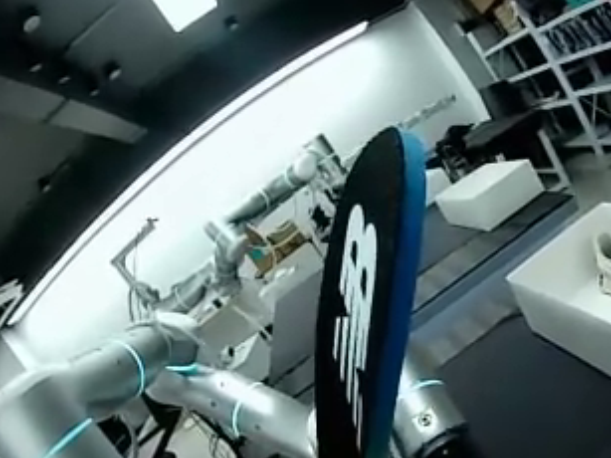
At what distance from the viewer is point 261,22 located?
449.2 cm

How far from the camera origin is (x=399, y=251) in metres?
0.088

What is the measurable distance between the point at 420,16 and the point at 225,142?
274.0 cm

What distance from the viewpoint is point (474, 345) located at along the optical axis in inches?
33.95

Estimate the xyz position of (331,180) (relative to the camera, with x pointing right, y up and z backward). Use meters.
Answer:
(0.100, 0.197, -1.674)

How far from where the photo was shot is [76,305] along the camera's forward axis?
463.0 cm

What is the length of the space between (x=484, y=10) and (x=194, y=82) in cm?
335.8

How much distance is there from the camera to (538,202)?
1.367 m

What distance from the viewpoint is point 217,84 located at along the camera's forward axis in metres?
4.538

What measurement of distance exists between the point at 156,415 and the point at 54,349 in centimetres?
369.5

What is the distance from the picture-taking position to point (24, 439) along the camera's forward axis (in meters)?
0.312

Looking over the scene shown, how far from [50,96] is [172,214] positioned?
2.251 metres

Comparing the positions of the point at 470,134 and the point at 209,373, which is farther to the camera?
the point at 470,134

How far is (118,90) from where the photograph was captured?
397.7cm

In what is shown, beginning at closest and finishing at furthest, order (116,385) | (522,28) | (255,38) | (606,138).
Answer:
1. (116,385)
2. (606,138)
3. (522,28)
4. (255,38)

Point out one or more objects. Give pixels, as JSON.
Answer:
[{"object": "insole", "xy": [369, 311]}]

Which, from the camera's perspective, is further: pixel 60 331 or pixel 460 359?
pixel 60 331

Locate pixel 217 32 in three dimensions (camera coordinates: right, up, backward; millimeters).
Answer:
(-1041, 2259, -4335)
